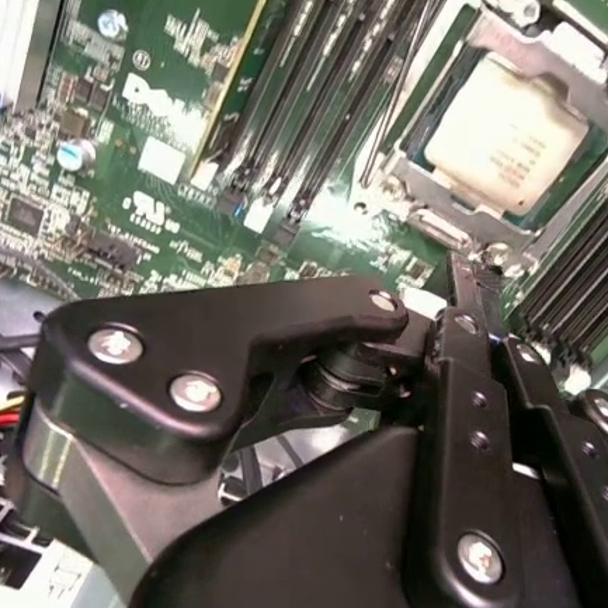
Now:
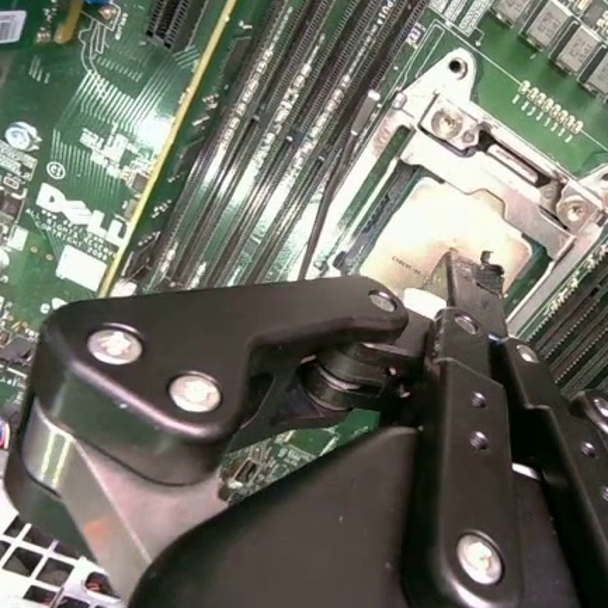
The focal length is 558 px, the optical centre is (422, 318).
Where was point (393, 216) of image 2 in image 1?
[456, 96]
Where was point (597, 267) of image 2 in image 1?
out of view
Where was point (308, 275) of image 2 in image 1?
[375, 161]
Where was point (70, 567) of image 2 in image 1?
hidden
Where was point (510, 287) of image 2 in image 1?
[564, 172]
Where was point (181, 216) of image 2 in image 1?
[258, 101]
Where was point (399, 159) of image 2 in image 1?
[464, 40]
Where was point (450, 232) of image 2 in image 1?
[511, 109]
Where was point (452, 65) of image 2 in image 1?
out of view
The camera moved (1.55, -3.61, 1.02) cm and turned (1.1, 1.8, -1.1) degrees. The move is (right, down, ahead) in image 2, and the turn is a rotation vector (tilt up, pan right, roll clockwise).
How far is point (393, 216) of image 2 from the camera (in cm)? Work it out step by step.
Match in image 1: (456, 96)
Lens distortion: small
With the camera's turn undone = (456, 96) rotated by (-1.1, -1.8, 1.1) degrees = (442, 109)
Disparity in y = 109 - 216 = -107 px
Pixels from centre = 109 - 318 = -209 px
Depth = (focal length · move down - pixels from centre · move ahead) / disparity = (558 · (-3.61) - (-209) · 1.02) / (-107) = (-2014.38 - (-213.18)) / (-107) = -1801.2 / (-107) = 16.8 cm
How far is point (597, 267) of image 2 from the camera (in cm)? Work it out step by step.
Match in image 1: out of view, so can't triangulate
Depth by eye ≈ 18.1 cm
